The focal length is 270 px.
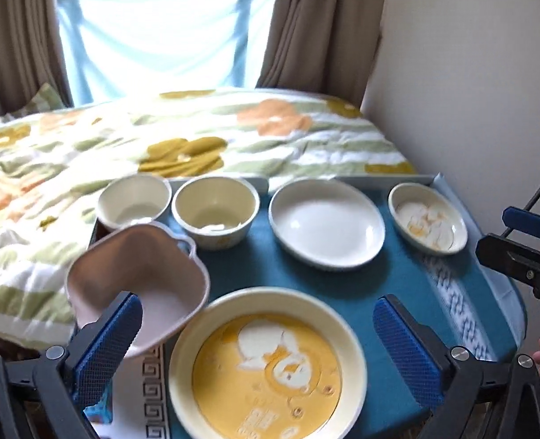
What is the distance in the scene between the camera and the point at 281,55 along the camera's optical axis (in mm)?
1183

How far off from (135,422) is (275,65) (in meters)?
1.434

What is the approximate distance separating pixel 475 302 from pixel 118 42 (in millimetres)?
1705

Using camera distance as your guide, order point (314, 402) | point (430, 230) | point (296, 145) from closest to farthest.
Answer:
point (314, 402)
point (430, 230)
point (296, 145)

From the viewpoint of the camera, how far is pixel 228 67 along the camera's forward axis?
1.334 metres

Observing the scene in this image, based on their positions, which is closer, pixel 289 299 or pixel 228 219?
pixel 289 299

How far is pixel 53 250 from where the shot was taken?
487 mm

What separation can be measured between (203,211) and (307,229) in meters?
0.156

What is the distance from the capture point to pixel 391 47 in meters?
1.032

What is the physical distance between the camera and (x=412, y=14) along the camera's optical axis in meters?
0.824

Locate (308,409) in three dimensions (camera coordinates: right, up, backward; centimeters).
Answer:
(4.2, -19.8, -23.4)

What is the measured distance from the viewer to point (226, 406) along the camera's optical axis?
0.227 metres

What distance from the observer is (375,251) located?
36.7cm

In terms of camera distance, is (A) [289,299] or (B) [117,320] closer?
(B) [117,320]

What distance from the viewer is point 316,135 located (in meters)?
0.985

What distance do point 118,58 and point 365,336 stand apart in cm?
158.3

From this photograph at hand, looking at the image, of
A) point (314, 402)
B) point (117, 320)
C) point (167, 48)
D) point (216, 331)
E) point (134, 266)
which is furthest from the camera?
point (167, 48)

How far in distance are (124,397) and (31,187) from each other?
2.635 ft

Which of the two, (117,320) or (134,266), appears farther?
(134,266)

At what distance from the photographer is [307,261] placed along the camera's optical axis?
349mm

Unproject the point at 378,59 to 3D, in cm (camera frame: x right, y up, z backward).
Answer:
(56.5, 81.3, -114.8)

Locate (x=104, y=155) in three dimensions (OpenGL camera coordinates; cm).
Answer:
(-54.0, 21.0, -76.1)

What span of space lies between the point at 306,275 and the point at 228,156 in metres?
0.562
